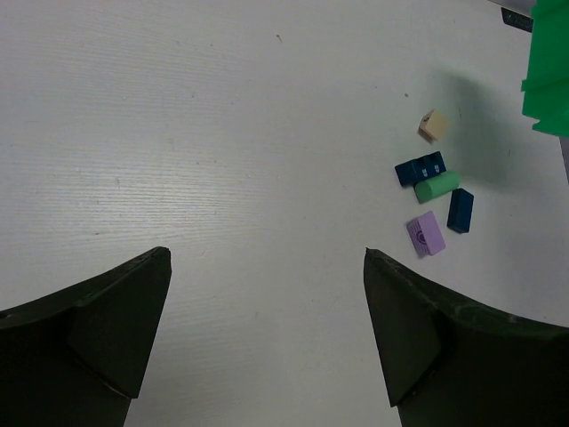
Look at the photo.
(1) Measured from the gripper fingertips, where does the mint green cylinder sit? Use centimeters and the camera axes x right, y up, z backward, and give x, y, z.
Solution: (20.8, 5.3, -30.8)
